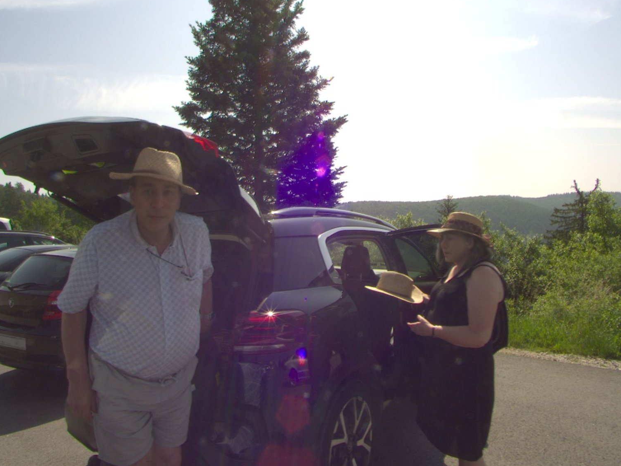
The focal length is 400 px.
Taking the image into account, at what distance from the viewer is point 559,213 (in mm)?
55417

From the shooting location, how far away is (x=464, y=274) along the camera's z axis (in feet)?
6.44

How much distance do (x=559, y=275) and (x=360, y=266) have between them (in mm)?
12946

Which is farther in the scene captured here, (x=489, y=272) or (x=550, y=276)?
(x=550, y=276)

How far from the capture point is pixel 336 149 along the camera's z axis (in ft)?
42.5

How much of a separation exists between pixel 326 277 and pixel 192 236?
104 cm

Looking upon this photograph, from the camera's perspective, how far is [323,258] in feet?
7.86

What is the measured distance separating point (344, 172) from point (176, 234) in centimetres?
1225

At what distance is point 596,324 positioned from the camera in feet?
20.3

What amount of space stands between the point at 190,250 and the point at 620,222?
16.5 meters

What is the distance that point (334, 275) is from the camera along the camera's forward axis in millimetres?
2287

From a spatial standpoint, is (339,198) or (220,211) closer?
(220,211)

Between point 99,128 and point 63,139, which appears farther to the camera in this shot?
point 63,139

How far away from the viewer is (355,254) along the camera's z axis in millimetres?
3348

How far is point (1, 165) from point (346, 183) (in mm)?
12181

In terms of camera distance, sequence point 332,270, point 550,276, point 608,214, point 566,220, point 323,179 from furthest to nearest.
point 566,220 → point 550,276 → point 608,214 → point 323,179 → point 332,270

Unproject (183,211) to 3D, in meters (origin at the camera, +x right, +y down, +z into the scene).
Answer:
(-0.49, -0.08, 1.54)

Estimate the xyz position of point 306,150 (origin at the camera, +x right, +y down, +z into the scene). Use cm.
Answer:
(-15, -252, 1279)

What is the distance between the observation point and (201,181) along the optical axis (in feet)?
5.68

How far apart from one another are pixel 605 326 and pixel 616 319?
0.19 m

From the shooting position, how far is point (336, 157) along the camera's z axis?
12880 millimetres

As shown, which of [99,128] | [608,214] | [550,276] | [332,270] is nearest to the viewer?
[99,128]

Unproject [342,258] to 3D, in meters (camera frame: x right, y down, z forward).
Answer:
(0.27, 0.20, 3.40)
